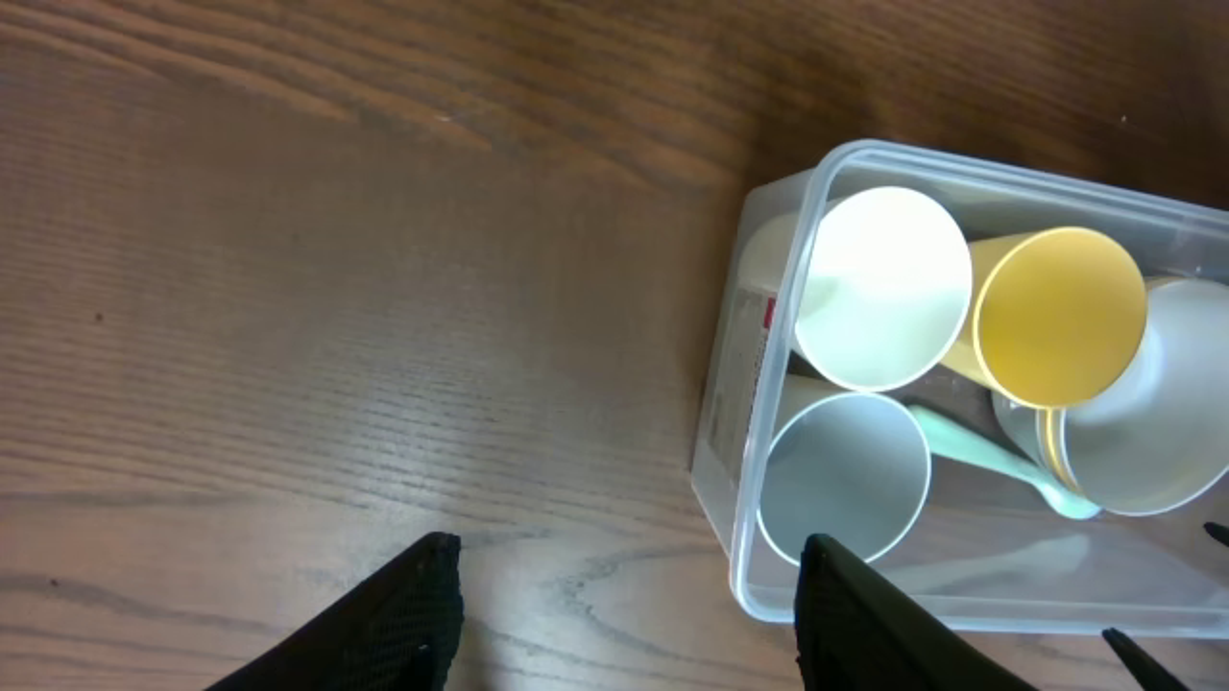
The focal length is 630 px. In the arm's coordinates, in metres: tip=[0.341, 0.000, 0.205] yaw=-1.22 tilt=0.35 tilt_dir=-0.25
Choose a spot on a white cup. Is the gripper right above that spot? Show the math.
White cup: at (847, 476)
Going straight down, the gripper lands at: (529, 341)
Error right in the image ≈ 0.141 m
Error up in the image ≈ -0.057 m
Image right, in the arm's axes = (cos(yaw), sin(yaw)) = (cos(-1.22), sin(-1.22)) = (0.344, -0.939)
Image up, in the arm's axes = (-sin(yaw), cos(yaw)) = (0.939, 0.344)
Move = error right × image right + error up × image up = 0.141 × (0.344, -0.939) + (-0.057) × (0.939, 0.344) = (-0.005, -0.152) m
Target = tip + move = (0.341, 0.000) + (-0.005, -0.152) = (0.336, -0.152) m
Distance to move = √((-0.005)² + (-0.152)²) = 0.152 m
Lined up (within 0.02 m)? 0.152 ≥ 0.02, so no
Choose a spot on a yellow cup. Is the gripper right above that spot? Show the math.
Yellow cup: at (1051, 334)
Going straight down, the gripper lands at: (529, 341)
Error right in the image ≈ 0.224 m
Error up in the image ≈ 0.010 m
Image right, in the arm's axes = (cos(yaw), sin(yaw)) = (cos(-1.22), sin(-1.22)) = (0.344, -0.939)
Image up, in the arm's axes = (-sin(yaw), cos(yaw)) = (0.939, 0.344)
Move = error right × image right + error up × image up = 0.224 × (0.344, -0.939) + 0.010 × (0.939, 0.344) = (0.086, -0.207) m
Target = tip + move = (0.341, 0.000) + (0.086, -0.207) = (0.427, -0.207) m
Distance to move = √(0.086² + (-0.207)²) = 0.224 m
Lined up (within 0.02 m)? 0.224 ≥ 0.02, so no
